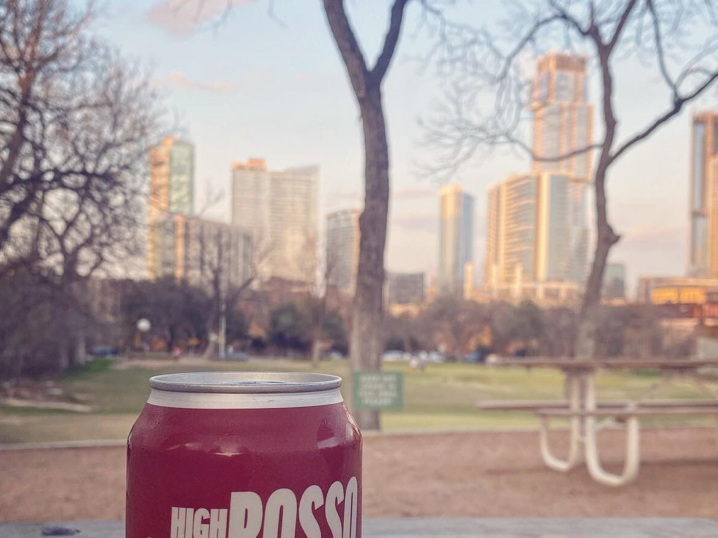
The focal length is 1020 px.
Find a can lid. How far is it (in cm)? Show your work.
Position in the image: (244, 381)
Opposite edges: (150, 381), (340, 383)
Span in the image = sqrt((340 - 150)^2 + (383 - 381)^2) = 190 px
True span ≈ 5.2 cm
Distance = focal length * true span / span in the image = 1020 * 5.2 / 190 = 27.9 cm
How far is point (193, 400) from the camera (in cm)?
27.8
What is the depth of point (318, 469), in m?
0.277
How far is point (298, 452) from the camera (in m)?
0.276
